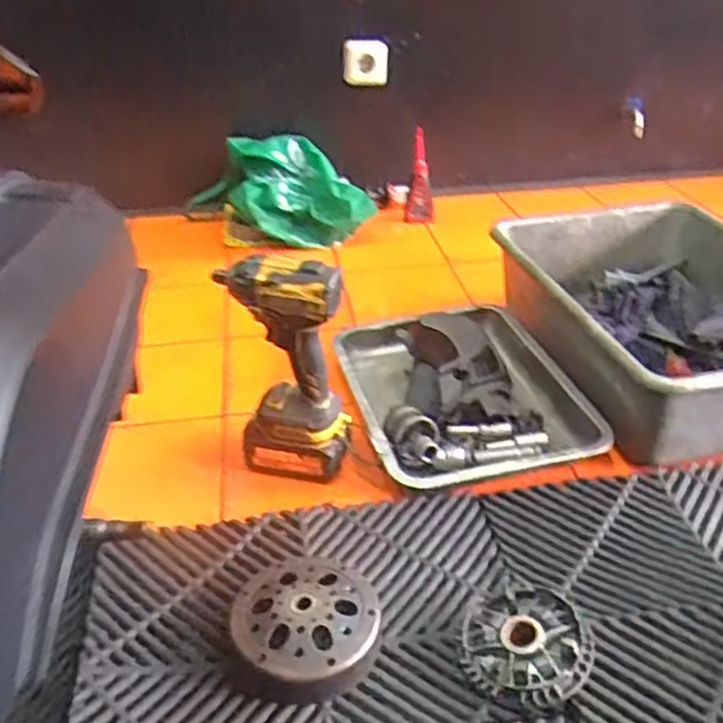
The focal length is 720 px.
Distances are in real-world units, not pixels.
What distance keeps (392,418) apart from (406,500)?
0.114 metres

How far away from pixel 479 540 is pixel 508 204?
90.0cm

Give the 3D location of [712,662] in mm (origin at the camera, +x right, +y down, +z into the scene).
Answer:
(293, 251, 602)

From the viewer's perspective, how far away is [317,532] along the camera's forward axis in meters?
0.745

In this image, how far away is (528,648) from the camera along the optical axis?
0.598 metres

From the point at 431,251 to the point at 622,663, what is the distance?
802mm

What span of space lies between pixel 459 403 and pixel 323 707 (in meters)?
0.383

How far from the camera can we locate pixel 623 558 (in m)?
0.709

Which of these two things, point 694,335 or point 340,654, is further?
point 694,335

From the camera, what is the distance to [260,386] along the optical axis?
92.6 cm

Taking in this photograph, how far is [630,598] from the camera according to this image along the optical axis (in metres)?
0.658

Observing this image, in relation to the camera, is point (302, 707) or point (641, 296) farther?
point (641, 296)

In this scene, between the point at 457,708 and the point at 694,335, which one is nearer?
the point at 457,708

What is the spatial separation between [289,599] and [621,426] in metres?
0.448

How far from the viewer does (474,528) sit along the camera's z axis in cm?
74.1

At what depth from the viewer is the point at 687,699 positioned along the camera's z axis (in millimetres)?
580

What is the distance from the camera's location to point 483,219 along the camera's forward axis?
4.595ft

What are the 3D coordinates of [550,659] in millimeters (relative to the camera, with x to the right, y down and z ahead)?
(154, 243, 588)

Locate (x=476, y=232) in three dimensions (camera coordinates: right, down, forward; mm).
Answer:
(224, -251, 1398)

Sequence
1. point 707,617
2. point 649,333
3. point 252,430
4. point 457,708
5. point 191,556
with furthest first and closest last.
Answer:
point 649,333 → point 252,430 → point 191,556 → point 707,617 → point 457,708

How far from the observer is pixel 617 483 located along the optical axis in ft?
2.559

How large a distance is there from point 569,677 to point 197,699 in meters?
0.300

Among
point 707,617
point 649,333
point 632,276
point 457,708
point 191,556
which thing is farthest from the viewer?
point 632,276
